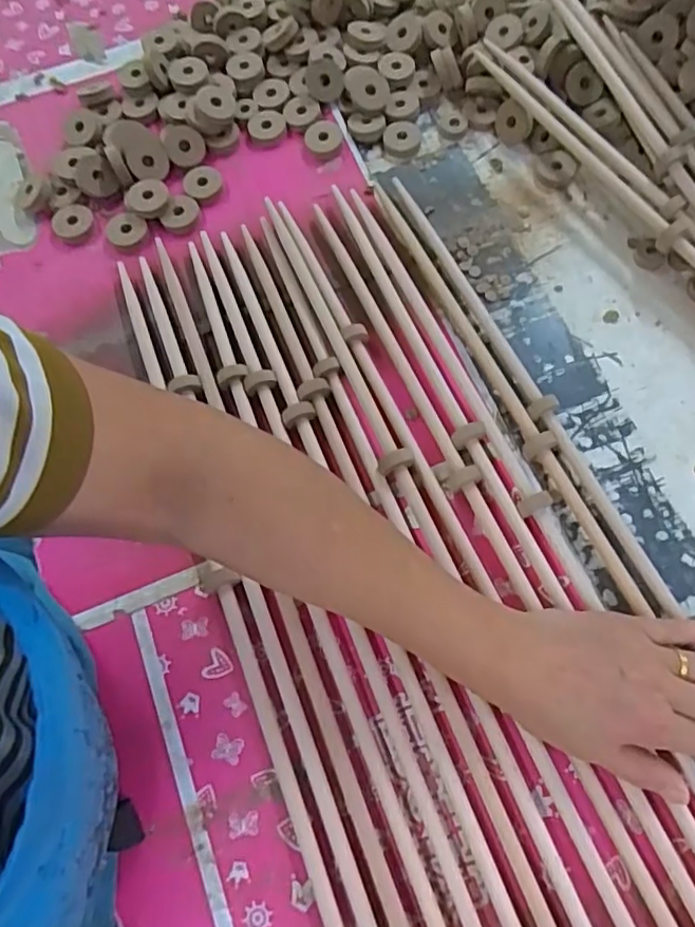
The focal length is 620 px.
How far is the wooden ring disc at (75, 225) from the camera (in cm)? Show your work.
Edge pixels: (51, 223), (94, 223)
True span ≈ 3.8 cm
Apparent span = 94 − 51 = 43 px
Distance = focal length × true span / apparent span = 620 × 3.8 / 43 = 54.8 cm
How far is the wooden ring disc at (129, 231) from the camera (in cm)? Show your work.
Edge pixels: (105, 230), (148, 230)
True span ≈ 3.8 cm
Apparent span = 148 − 105 = 43 px
Distance = focal length × true span / apparent span = 620 × 3.8 / 43 = 54.8 cm
